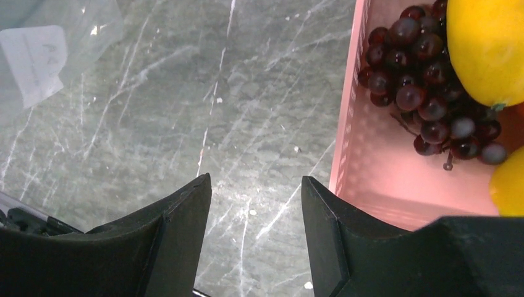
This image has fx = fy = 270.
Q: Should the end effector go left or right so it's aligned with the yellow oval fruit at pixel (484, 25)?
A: Right.
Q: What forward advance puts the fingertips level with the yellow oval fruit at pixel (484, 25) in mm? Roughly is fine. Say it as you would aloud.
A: Eighty-four millimetres.
